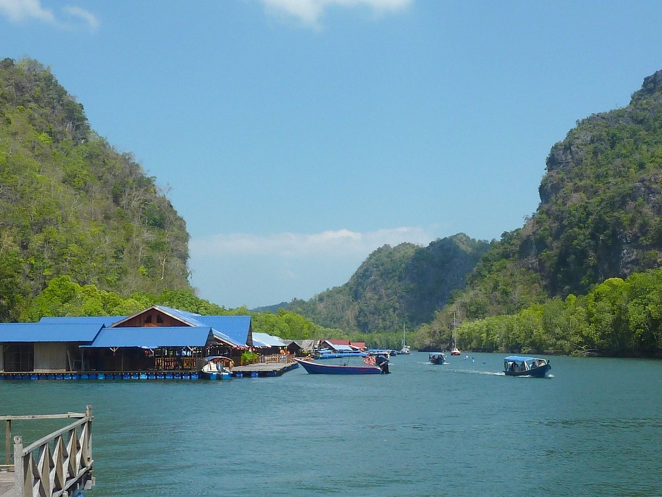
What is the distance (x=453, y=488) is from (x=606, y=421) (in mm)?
16424

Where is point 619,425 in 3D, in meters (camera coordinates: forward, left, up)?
(32.72, -12.81, -7.86)

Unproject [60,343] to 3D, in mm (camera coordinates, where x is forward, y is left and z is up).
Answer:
(58531, 21465, -7564)

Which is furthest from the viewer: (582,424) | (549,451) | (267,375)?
(267,375)

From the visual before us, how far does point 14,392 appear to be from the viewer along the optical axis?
153 feet

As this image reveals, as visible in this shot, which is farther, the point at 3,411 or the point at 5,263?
the point at 5,263

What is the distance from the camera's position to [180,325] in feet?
200

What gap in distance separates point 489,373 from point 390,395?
27.8 meters

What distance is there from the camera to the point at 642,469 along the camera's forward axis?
23250 millimetres

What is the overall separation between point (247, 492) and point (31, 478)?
910 centimetres

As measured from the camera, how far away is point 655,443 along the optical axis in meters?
28.0

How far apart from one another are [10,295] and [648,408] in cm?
6228

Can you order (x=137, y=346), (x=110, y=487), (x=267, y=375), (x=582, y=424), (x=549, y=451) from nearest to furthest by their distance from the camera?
1. (x=110, y=487)
2. (x=549, y=451)
3. (x=582, y=424)
4. (x=137, y=346)
5. (x=267, y=375)

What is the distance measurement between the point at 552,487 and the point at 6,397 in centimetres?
3350

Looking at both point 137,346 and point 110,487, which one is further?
point 137,346

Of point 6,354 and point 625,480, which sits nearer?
point 625,480

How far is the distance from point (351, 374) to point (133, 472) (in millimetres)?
52383

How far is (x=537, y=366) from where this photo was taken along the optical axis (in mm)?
63656

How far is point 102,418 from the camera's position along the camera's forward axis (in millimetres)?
34031

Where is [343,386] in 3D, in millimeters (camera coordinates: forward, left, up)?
(58219, -1025, -10882)

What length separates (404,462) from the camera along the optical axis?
24.4 metres

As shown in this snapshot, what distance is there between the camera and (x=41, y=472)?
12773 millimetres

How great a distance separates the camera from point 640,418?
114 feet
